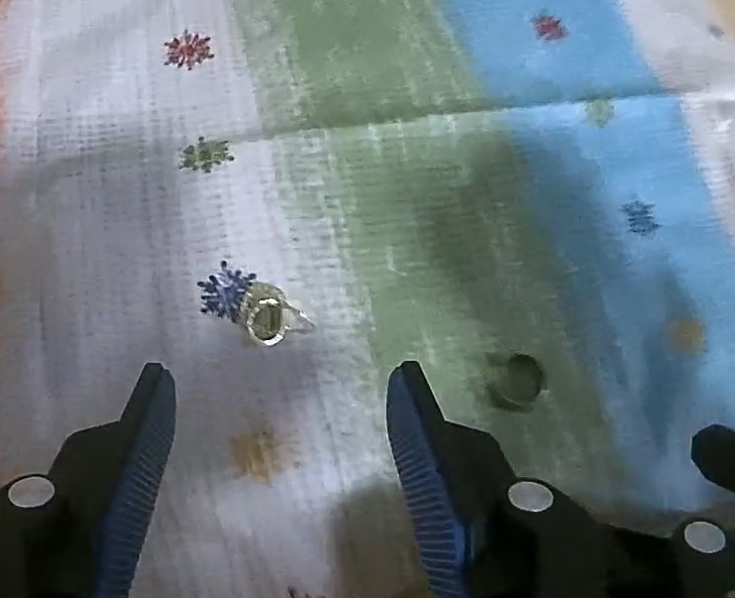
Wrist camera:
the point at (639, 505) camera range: 8.6 inches.
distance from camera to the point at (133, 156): 8.8 inches.
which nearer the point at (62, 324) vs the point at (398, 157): The point at (62, 324).
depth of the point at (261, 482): 7.6 inches.
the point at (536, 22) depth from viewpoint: 11.8 inches.
